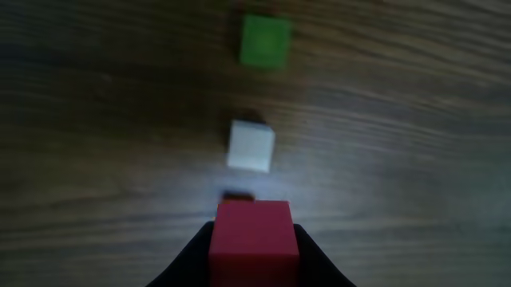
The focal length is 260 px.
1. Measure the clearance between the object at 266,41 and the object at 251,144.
approx. 3 cm
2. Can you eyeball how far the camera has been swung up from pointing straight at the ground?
approx. 13°
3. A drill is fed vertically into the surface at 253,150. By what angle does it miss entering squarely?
approx. 4°
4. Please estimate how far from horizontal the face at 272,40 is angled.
approx. 1°
